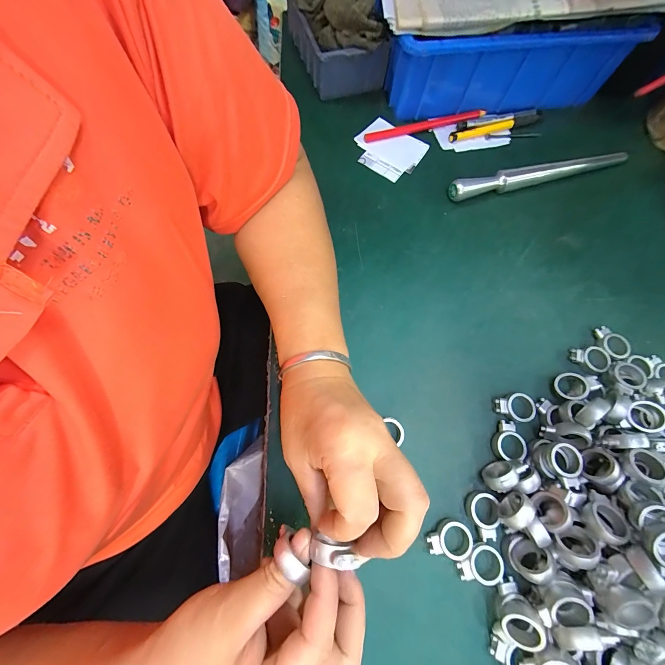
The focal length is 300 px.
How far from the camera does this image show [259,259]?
0.234 meters

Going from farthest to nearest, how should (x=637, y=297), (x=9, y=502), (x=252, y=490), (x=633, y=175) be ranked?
(x=252, y=490) → (x=633, y=175) → (x=637, y=297) → (x=9, y=502)

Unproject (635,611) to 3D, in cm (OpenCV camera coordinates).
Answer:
(19.7, 18.1, 19.3)

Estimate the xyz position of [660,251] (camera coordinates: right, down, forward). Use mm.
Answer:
(373, -92, 338)

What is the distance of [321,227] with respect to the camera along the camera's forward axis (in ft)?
0.827

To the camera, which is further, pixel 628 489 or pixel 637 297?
pixel 637 297

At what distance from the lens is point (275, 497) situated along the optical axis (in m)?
0.240

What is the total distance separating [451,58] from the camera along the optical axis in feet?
1.045

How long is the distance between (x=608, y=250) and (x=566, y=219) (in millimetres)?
56

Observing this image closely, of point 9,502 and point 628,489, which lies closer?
point 9,502

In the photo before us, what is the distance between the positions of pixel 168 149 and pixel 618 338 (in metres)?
0.403

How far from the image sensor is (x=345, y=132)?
0.383 m

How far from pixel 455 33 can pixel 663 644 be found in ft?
1.788

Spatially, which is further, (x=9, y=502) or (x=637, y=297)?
(x=637, y=297)

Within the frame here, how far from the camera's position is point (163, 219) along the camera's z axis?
0.539 ft

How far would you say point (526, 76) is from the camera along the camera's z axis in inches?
13.87

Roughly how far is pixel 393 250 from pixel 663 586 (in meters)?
0.313

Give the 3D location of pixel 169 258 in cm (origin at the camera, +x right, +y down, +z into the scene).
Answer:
(-9.8, -4.4, 17.8)

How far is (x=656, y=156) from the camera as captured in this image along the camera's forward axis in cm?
38.4

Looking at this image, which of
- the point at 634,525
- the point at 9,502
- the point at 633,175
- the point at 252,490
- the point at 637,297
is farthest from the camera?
the point at 252,490

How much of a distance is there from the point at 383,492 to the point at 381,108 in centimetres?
43.7

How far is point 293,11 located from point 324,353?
1.526 ft

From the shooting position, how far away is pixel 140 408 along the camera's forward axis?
0.189 metres
